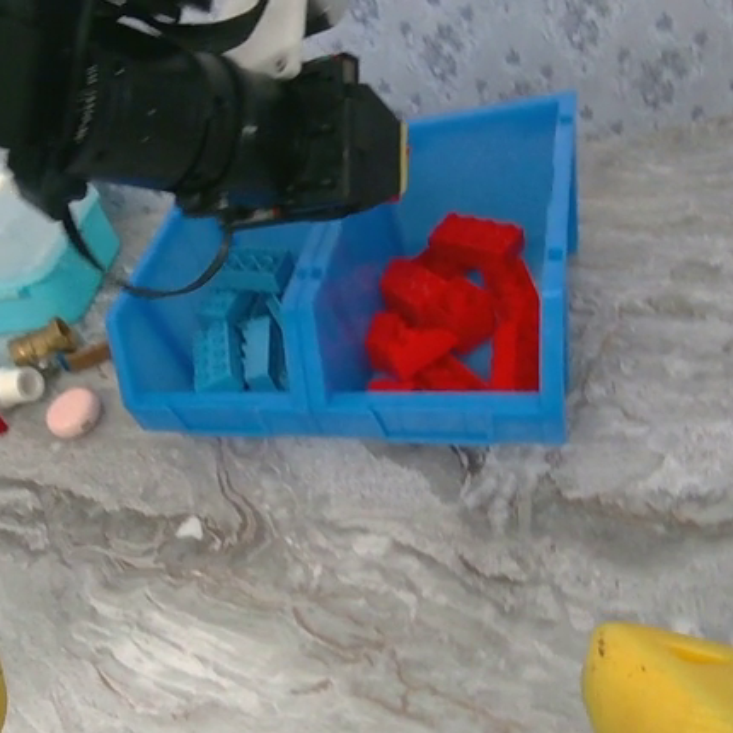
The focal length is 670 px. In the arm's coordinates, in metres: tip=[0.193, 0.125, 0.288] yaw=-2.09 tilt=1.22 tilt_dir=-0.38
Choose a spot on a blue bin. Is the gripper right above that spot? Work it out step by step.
Blue bin: at (334, 416)
Going straight down, the gripper lands: below the image
Error right in the image: about -0.048 m
Error up in the image: about 0.248 m
Image right, in the arm's axes = (cos(yaw), sin(yaw)) = (cos(-2.09), sin(-2.09)) = (-0.496, -0.868)
Image up, in the arm's axes = (-sin(yaw), cos(yaw)) = (0.868, -0.496)
Move = error right * image right + error up * image up = -0.048 * (-0.496, -0.868) + 0.248 * (0.868, -0.496) = (0.239, -0.081) m
New position = tip + move = (0.193, 0.125) + (0.239, -0.081) = (0.432, 0.044) m
Length of the move = sqrt(0.239^2 + (-0.081)^2) = 0.252 m
Lined up (within 0.02 m)? 0.252 >= 0.02, so no
